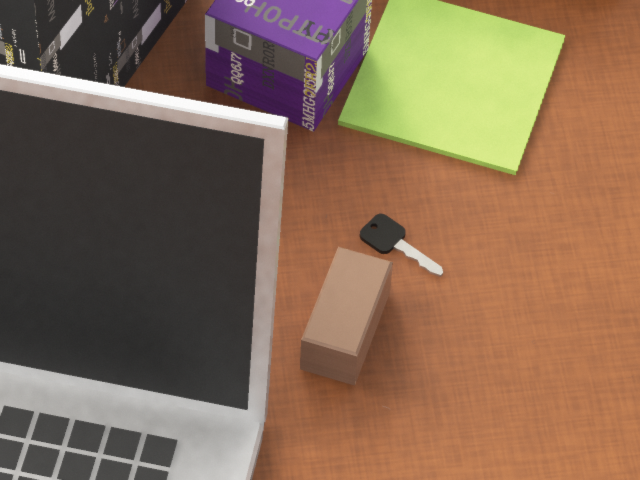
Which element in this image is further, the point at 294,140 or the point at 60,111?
the point at 294,140

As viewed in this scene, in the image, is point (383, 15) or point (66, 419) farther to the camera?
point (383, 15)

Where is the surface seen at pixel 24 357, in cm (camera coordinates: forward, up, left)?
(119.7, -6.1, 15.2)

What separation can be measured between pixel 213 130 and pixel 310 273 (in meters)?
0.226

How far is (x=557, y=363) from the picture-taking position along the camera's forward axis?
123.7 cm

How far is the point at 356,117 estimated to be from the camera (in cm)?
132.3

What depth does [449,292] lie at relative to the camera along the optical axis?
1261 millimetres

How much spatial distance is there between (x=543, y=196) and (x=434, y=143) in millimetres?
69

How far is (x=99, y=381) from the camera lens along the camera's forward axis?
119.9 cm

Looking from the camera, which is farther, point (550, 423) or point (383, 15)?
point (383, 15)

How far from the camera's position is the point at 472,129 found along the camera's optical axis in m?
1.321

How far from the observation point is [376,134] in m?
1.320

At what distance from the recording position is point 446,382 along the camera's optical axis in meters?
1.228

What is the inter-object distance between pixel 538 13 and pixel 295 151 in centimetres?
17.8

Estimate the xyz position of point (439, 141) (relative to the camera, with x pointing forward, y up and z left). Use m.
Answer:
(1.315, 0.056, -0.068)

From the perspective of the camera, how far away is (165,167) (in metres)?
1.077

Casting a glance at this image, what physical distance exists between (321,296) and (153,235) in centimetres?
13.8
